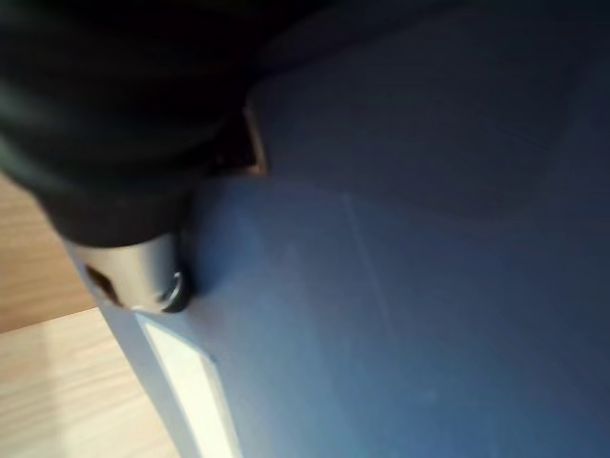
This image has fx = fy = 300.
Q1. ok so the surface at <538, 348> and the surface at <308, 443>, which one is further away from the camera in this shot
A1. surface at <308, 443>

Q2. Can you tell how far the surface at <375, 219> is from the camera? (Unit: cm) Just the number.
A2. 6.9

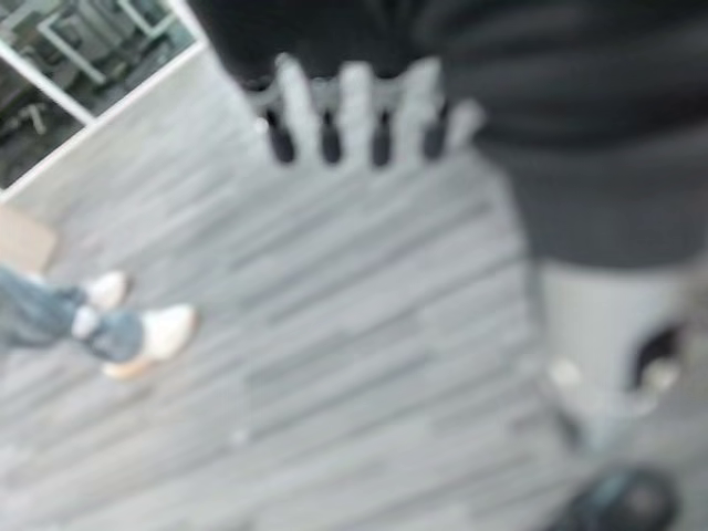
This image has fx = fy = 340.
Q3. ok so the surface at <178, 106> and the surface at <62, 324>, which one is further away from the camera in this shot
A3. surface at <178, 106>

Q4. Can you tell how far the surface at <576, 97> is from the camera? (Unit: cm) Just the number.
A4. 9.7

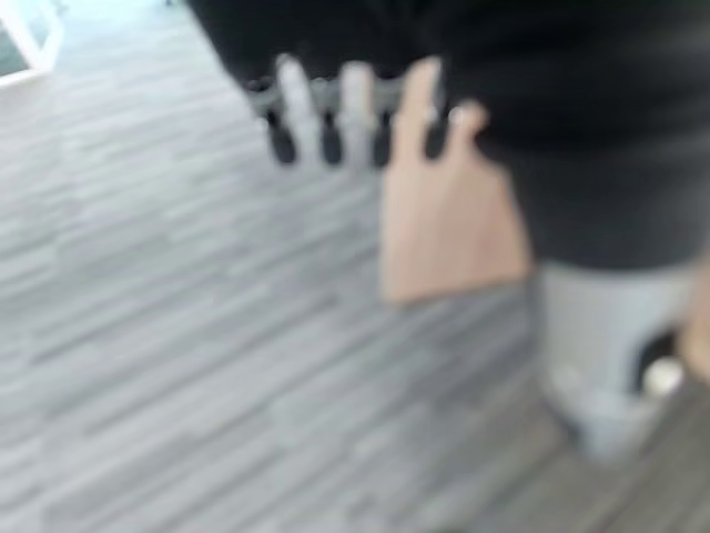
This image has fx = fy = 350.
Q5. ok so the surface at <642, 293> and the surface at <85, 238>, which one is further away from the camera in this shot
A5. surface at <85, 238>

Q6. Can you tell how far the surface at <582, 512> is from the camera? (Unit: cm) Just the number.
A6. 42.0

